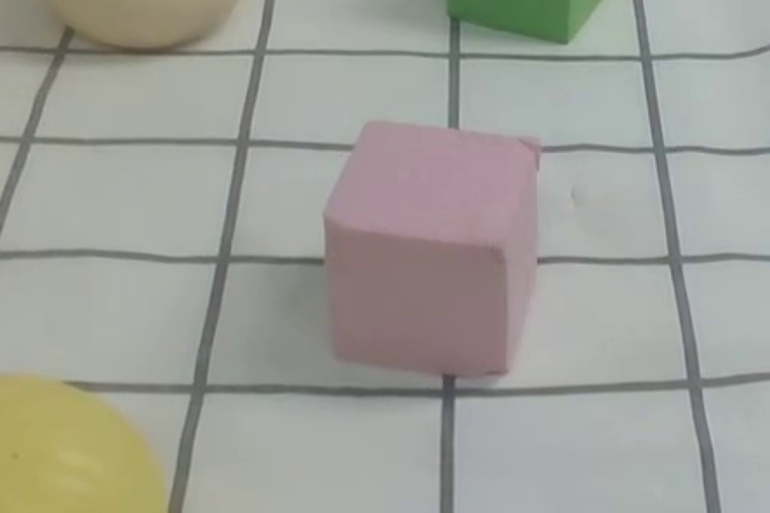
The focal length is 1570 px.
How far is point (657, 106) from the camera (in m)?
0.379
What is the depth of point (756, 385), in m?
0.308
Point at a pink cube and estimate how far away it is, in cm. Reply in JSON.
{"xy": [435, 195], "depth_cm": 29.6}
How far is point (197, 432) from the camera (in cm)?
29.6
